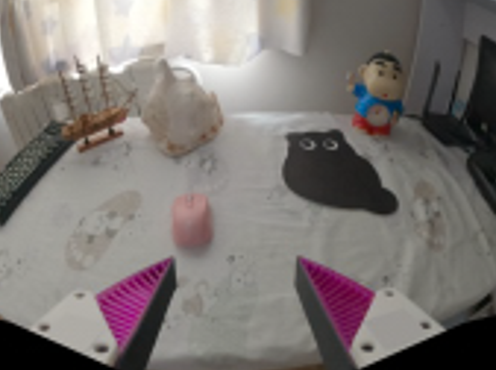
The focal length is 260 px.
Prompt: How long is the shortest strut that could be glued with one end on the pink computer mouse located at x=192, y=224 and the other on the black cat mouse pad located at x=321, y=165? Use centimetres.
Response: 16.3 cm

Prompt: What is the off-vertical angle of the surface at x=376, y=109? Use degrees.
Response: 1 deg

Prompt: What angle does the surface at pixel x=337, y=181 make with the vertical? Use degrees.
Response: 90 deg

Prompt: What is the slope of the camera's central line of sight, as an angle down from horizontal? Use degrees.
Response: 45 deg

